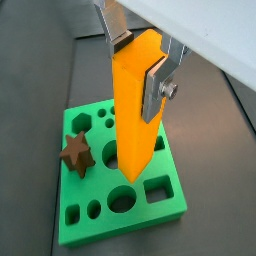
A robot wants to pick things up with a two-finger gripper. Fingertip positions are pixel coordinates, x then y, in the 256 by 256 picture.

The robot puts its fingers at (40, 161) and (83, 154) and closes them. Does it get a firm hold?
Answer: No

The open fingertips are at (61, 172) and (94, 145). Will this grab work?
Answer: Yes

